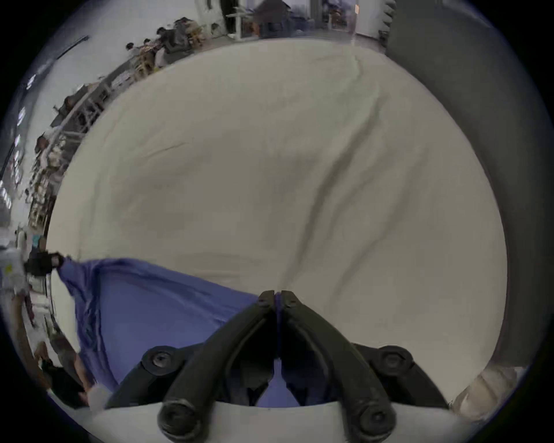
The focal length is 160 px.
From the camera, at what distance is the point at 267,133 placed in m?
0.24

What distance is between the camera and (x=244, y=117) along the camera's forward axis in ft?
0.84

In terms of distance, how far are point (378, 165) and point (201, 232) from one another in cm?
27.2

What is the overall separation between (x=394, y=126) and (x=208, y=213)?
14.97 inches

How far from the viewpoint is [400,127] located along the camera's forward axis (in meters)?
0.24

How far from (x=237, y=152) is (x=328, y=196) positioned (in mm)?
148

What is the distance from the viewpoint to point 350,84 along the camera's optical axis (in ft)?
0.95

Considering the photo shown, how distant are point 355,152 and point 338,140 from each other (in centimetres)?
3.3

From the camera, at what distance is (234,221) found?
0.20 m

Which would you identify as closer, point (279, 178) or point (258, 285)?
point (258, 285)

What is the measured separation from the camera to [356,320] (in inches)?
6.03

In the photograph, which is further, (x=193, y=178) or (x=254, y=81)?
(x=254, y=81)

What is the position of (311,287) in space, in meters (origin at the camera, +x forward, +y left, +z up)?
(0.169, -0.038, -0.072)

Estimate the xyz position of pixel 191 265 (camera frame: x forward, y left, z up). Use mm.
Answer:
(184, 108, -55)

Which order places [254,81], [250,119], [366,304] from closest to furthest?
[366,304]
[250,119]
[254,81]

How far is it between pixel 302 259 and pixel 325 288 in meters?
0.04

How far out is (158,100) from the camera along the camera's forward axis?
0.34m

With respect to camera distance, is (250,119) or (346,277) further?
(250,119)

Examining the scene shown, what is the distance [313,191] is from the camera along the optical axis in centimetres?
20.3

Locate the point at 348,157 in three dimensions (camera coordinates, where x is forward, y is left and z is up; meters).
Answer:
(0.216, -0.105, 0.095)

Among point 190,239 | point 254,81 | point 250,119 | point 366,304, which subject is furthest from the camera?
point 254,81

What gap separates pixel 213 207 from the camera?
0.674 feet

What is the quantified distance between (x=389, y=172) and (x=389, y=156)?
37mm
